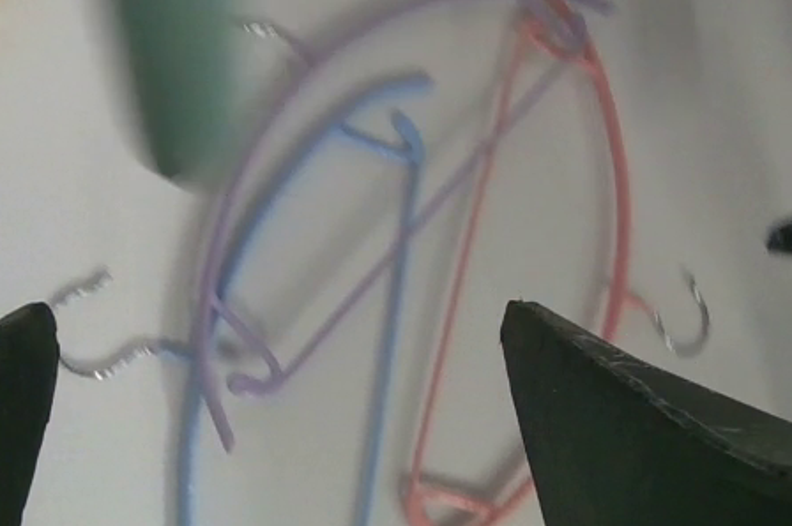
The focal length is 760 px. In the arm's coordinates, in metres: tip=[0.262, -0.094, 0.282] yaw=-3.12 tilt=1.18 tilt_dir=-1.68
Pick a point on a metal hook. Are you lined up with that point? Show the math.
Metal hook: at (145, 346)
Going straight down, the gripper lands at: (131, 395)
Gap right in the image ≈ 0.007 m
Gap up in the image ≈ 0.026 m
Image right, in the arm's axes = (cos(yaw), sin(yaw)) = (cos(-3.12), sin(-3.12)) = (-1.000, -0.022)
Image up, in the arm's axes = (-sin(yaw), cos(yaw)) = (0.022, -1.000)
Move = gap right × image right + gap up × image up = 0.007 × (-1.000, -0.022) + 0.026 × (0.022, -1.000) = (-0.006, -0.026) m
Target = tip + move = (0.262, -0.094) + (-0.006, -0.026) = (0.256, -0.120) m
Distance to move = √((-0.006)² + (-0.026)²) = 0.027 m
Lined up (within 0.02 m)? 0.027 ≥ 0.02, so no
